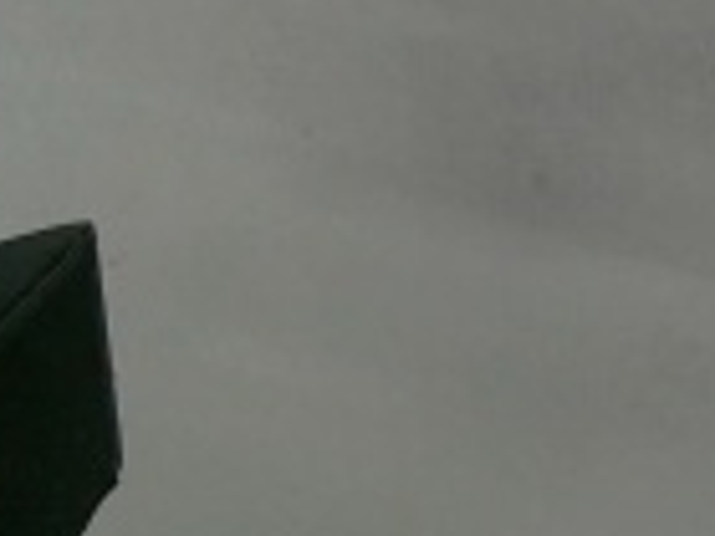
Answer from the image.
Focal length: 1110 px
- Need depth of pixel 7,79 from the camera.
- Around 15.2 centimeters.
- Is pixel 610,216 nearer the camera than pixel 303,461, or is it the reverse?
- Should be pixel 610,216.
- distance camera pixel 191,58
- It's roughly 14.2 centimeters from the lens.
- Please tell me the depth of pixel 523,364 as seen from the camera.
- I'd say 13.7 centimeters.
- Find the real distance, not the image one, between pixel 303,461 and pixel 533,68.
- approx 6.0 centimeters
